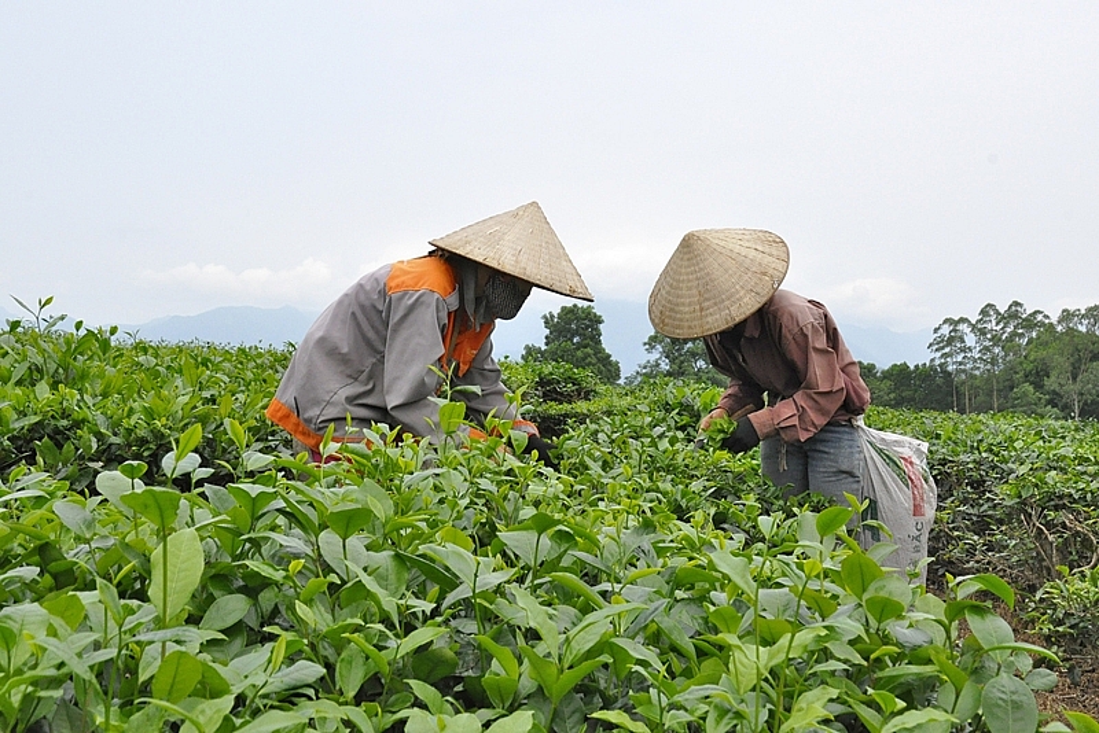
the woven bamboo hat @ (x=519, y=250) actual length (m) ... 0.44
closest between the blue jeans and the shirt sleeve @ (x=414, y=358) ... shirt sleeve
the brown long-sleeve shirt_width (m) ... 0.42
